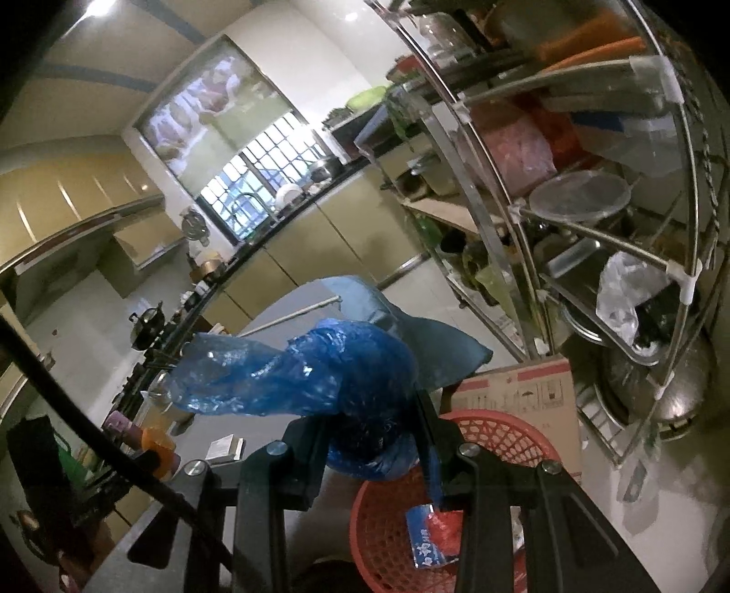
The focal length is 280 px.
Q: How far away does the spot at pixel (409, 397) sit from the point where this was shot? I need it in cm. Return JSON.
A: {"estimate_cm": 10.7}
Q: Can you see whether the spot at pixel (267, 231) or the spot at pixel (233, 241) is farther from the camera? Return JSON.
A: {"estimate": "spot at pixel (233, 241)"}
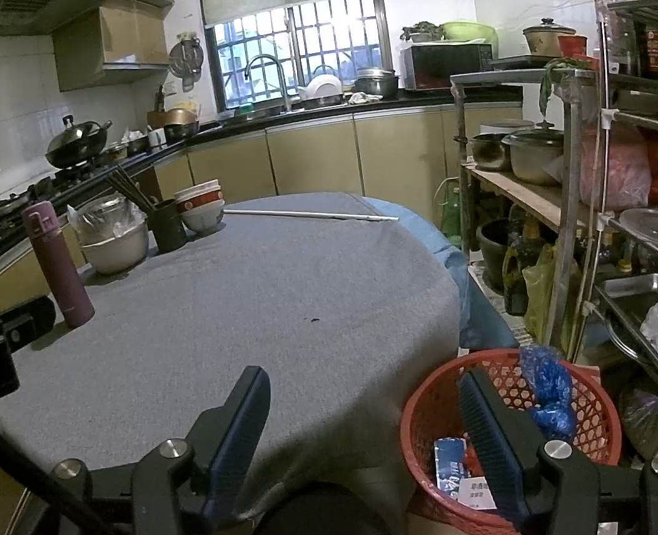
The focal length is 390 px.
Q: How far away does the spot at pixel (365, 90) sit from the point where this was shot? I need it in cm. Return JSON.
A: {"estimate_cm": 201.7}
Q: Can you see whether the spot at pixel (101, 52) or the spot at pixel (283, 410) is farther from the camera? Return JSON.
A: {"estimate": "spot at pixel (101, 52)"}
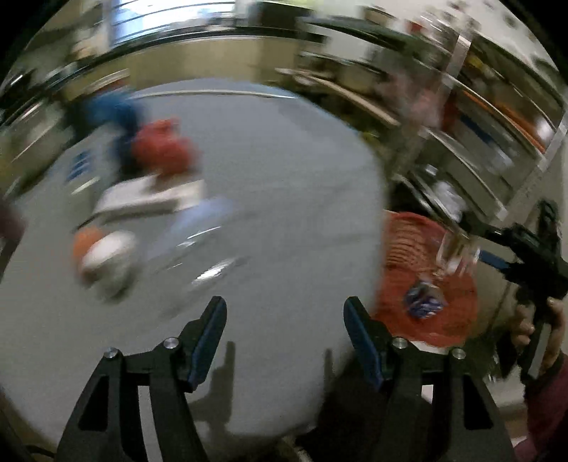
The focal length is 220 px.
Q: How far away does the spot at pixel (350, 174) sit from the point where this was shot? I need it in cm. Return JSON.
A: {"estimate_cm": 30.9}
Q: Can you see whether the spot at pixel (119, 116) or the spot at pixel (419, 191) is farther from the camera? Return JSON.
A: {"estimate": "spot at pixel (419, 191)"}
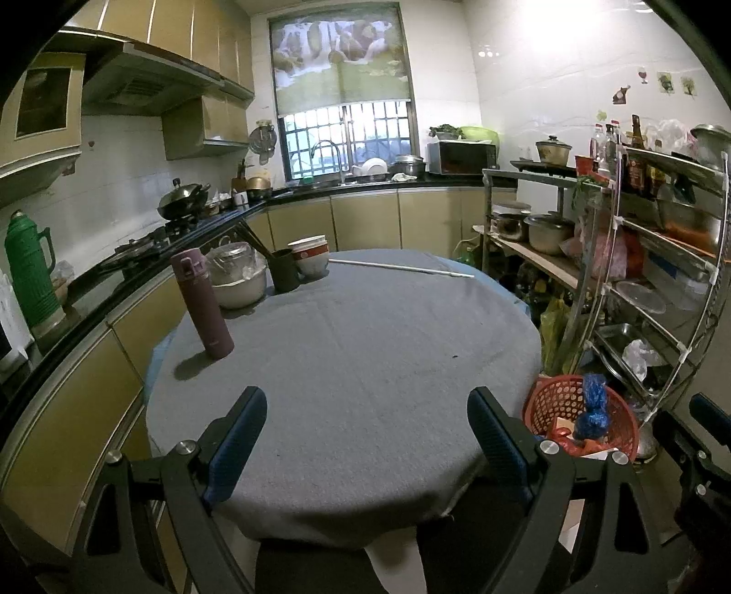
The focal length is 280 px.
Q: How far away does the spot at pixel (466, 315) sit from the point where this was shot? I need it in cm. Return JSON.
A: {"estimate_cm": 56.3}
Q: Can you see whether the spot at pixel (313, 154) or the spot at pixel (486, 116) is farther from the camera? Return JSON.
A: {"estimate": "spot at pixel (313, 154)"}
